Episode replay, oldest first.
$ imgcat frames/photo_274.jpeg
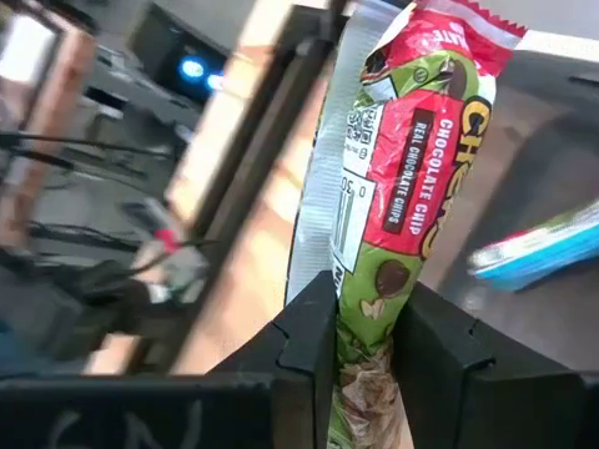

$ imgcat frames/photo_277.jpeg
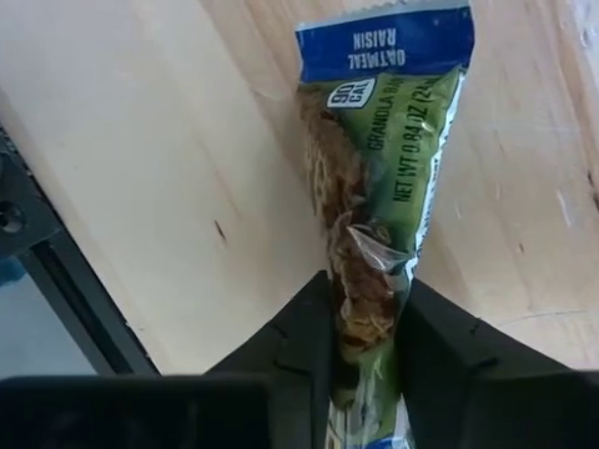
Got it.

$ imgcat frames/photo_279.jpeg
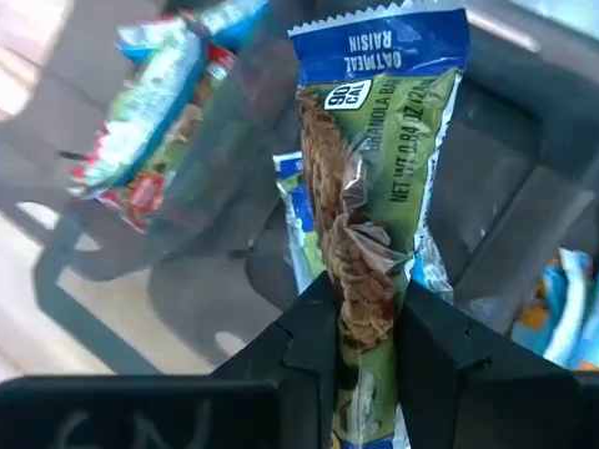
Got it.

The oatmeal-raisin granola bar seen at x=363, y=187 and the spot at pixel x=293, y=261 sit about 16.4 centimeters from each other.
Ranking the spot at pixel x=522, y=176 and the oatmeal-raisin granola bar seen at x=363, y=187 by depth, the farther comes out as the spot at pixel x=522, y=176.
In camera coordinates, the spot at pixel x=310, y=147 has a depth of 8.9 centimeters.
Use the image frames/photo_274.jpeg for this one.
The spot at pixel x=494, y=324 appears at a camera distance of 25.5 centimeters.
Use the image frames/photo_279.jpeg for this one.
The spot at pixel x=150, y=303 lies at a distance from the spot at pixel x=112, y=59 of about 18.5 centimeters.
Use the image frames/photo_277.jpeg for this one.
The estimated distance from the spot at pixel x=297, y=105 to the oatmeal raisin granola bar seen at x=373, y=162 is 2.8 centimeters.
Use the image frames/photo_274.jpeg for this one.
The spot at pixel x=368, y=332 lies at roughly 8.3 centimeters from the camera.
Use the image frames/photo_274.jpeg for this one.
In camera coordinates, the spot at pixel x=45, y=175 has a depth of 129.1 centimeters.
